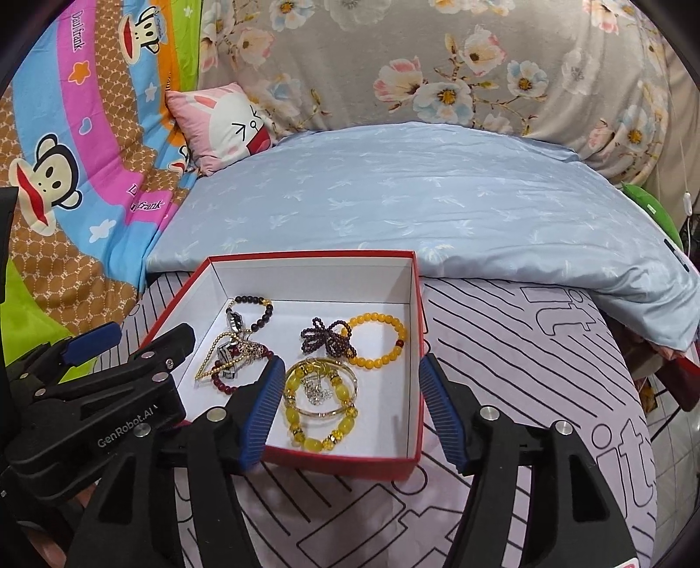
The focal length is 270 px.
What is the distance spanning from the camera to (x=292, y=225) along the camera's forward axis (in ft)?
1.21

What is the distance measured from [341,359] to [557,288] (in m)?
0.28

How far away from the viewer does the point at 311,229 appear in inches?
14.04

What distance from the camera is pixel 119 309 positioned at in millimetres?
323

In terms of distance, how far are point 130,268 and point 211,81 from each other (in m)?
0.85

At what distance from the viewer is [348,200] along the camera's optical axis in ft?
1.38

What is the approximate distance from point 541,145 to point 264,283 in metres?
1.07

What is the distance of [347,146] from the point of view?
2.386ft

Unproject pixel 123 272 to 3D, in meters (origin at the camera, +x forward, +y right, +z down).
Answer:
(0.343, -0.391, -0.037)

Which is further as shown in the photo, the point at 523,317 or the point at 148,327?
the point at 148,327

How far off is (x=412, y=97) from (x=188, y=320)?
0.98 m

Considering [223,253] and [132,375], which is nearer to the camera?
[132,375]

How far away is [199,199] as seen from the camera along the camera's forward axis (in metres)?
0.54

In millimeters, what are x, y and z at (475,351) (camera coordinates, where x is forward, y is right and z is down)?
(226, 114, 52)

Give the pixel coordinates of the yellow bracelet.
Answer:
(322, 405)

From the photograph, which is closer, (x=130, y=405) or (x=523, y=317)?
(x=130, y=405)

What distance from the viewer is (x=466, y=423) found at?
7.1 centimetres

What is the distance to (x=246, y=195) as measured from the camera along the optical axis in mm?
493
